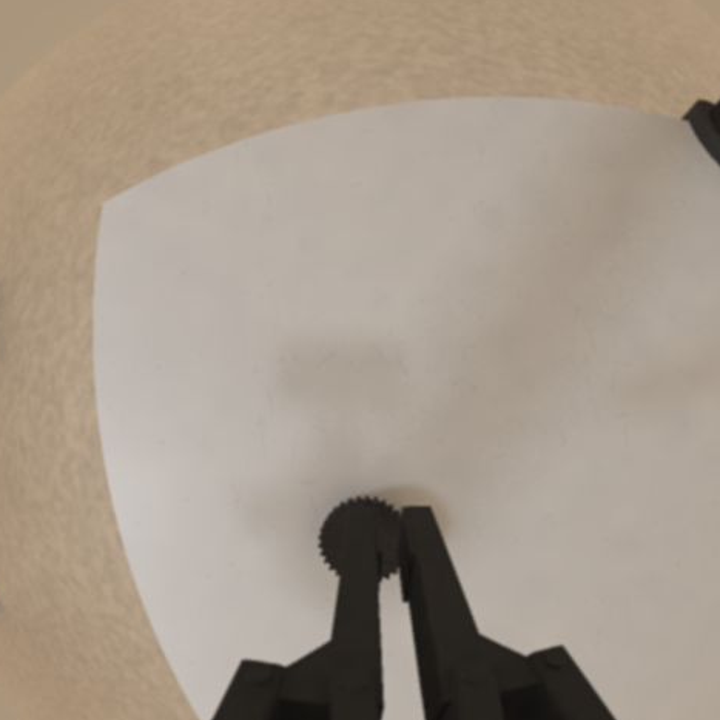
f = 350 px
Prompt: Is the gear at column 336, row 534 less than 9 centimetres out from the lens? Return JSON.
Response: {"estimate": false}

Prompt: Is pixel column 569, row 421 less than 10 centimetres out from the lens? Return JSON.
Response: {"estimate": false}

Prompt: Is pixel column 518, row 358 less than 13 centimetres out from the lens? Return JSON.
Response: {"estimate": false}

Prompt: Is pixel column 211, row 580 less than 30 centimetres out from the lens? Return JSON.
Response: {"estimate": true}

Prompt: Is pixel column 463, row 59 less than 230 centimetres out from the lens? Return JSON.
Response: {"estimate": true}

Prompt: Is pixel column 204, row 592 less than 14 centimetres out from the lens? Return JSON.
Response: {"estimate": false}

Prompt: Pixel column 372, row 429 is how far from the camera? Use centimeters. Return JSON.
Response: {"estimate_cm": 18.0}

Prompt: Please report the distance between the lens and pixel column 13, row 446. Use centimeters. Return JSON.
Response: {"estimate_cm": 113.1}

